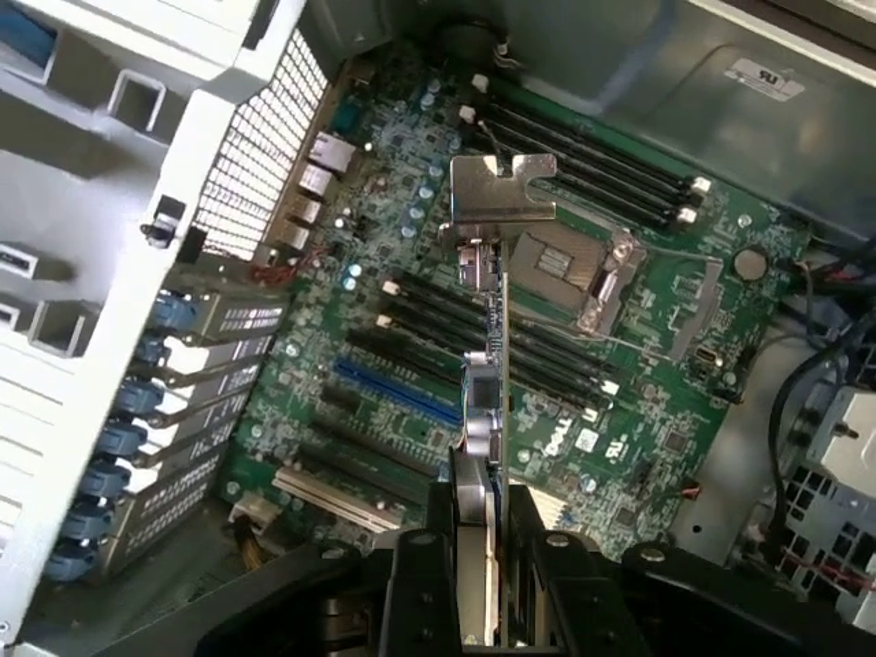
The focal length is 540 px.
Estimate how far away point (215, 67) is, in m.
0.36
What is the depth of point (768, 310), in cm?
33.9
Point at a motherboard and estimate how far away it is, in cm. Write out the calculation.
Location: (646, 294)
Edge pixels: (298, 265), (716, 434)
Size in the image = √((716 − 298)² + (434 − 265)²) = 451 px
True size ≈ 28.8 cm
Depth = focal length × true size ÷ size in the image = 540 × 28.8 ÷ 451 = 34.5 cm
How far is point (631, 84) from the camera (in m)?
0.28
